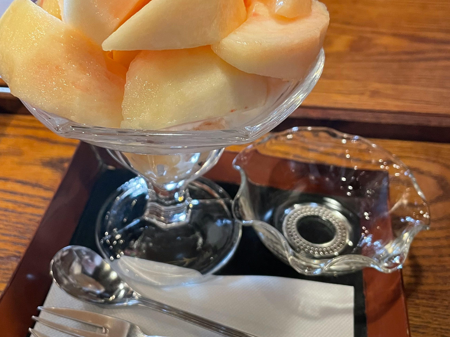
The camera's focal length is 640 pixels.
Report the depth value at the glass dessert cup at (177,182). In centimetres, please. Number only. 32.7
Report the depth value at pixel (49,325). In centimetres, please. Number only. 27.5
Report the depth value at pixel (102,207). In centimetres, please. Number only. 34.3
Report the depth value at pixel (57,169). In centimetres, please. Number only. 35.6
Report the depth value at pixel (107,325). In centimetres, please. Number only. 27.6
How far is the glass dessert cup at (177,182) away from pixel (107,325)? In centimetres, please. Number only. 8.3
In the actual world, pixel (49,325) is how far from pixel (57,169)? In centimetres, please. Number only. 10.4
